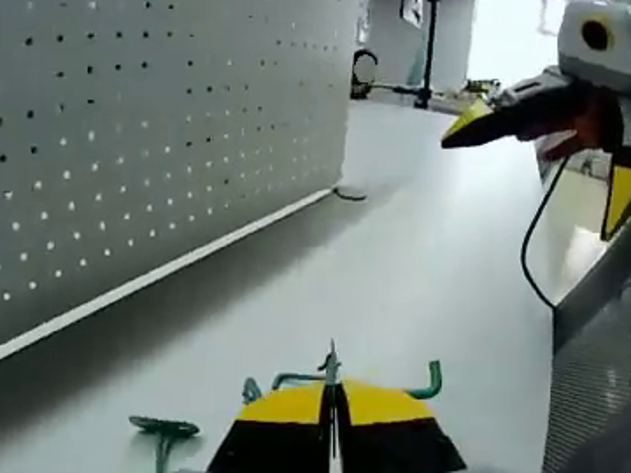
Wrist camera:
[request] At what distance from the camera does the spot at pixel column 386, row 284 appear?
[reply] The spot at pixel column 386, row 284 is at a depth of 381 mm.
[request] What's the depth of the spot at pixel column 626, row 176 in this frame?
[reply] The estimated depth of the spot at pixel column 626, row 176 from the camera is 166 mm.
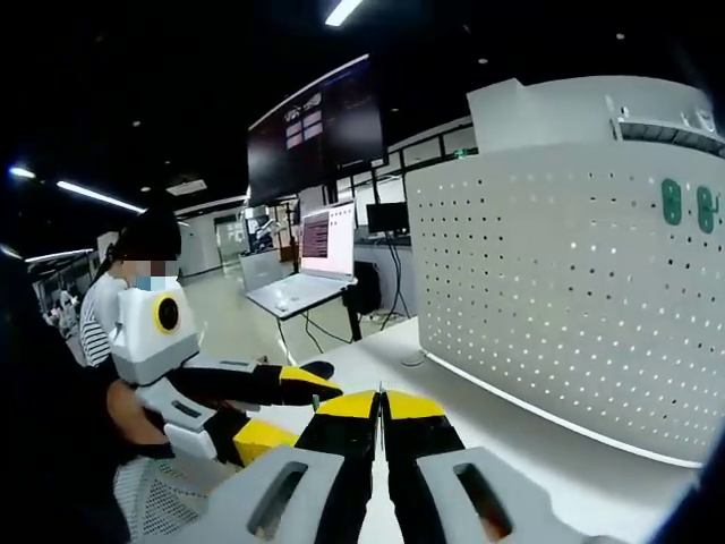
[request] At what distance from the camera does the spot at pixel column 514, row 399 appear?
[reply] The spot at pixel column 514, row 399 is at a depth of 306 mm.
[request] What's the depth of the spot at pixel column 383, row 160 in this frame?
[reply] The estimated depth of the spot at pixel column 383, row 160 from the camera is 513 mm.
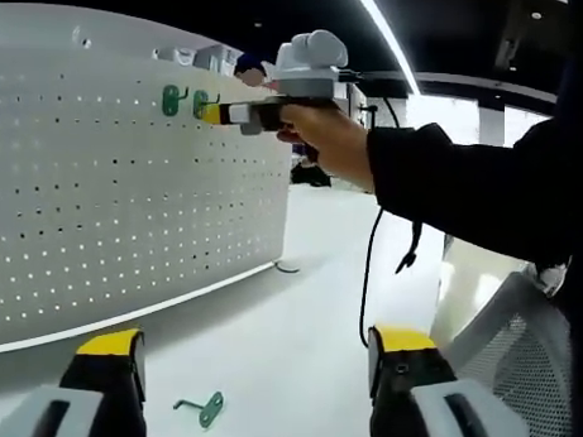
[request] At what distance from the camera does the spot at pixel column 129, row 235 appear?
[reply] The spot at pixel column 129, row 235 is at a depth of 307 mm.
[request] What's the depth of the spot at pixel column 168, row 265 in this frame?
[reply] The estimated depth of the spot at pixel column 168, row 265 from the camera is 371 mm.
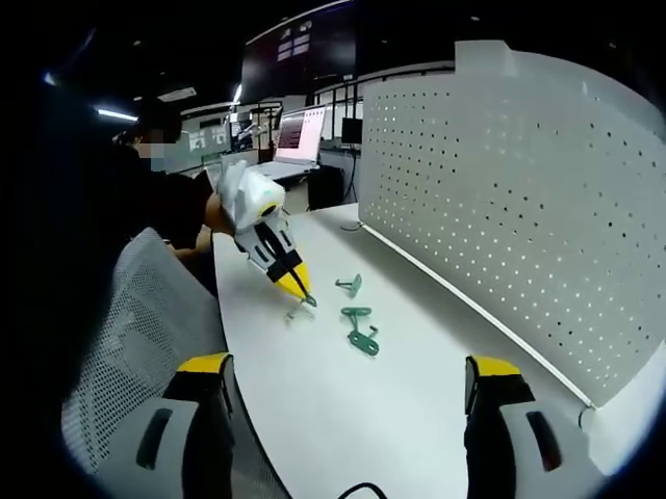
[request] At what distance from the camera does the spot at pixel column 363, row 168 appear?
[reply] The spot at pixel column 363, row 168 is at a depth of 517 mm.
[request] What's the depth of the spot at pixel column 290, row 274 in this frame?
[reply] The estimated depth of the spot at pixel column 290, row 274 from the camera is 296 mm.
